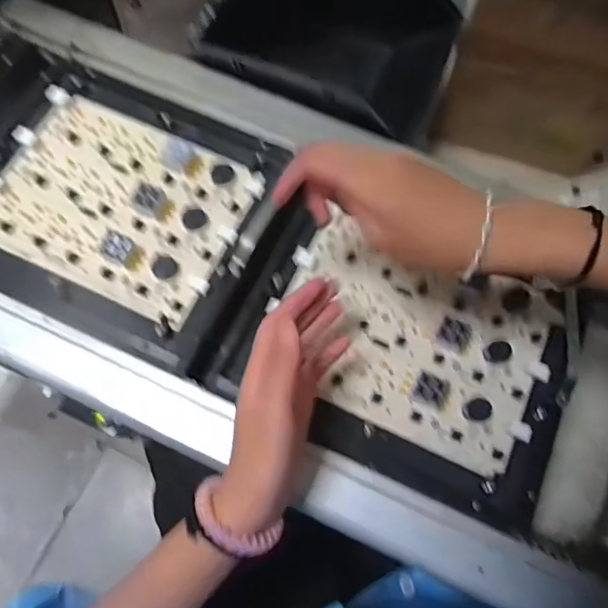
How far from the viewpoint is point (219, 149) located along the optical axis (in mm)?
498

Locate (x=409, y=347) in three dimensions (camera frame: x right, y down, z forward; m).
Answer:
(0.089, 0.036, 0.441)

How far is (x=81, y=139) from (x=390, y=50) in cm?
33.6

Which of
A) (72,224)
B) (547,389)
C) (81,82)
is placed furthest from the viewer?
(81,82)

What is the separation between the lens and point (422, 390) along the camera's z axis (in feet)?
1.35

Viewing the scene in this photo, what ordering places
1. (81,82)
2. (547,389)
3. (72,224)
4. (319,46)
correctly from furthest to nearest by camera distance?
(319,46), (81,82), (72,224), (547,389)

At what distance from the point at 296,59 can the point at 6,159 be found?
1.067ft

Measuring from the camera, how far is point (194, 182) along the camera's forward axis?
486mm

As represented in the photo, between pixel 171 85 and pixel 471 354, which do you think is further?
pixel 171 85

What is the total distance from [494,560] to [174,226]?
1.221 feet

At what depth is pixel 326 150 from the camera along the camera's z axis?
32.4 cm

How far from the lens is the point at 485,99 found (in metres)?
0.56

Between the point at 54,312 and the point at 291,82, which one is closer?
the point at 54,312

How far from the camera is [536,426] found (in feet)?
1.35

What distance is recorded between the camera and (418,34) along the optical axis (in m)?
0.55

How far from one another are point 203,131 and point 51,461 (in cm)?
86.6

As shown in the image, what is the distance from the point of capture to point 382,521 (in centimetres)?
38.8

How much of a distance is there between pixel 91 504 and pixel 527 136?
102.5 centimetres

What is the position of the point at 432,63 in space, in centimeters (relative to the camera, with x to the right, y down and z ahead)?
(13.5, -25.2, 54.8)

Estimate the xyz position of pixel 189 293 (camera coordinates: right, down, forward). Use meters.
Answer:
(-0.098, -0.009, 0.446)

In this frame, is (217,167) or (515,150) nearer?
(217,167)

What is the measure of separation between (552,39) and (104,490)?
107.1cm

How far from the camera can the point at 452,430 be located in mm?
420
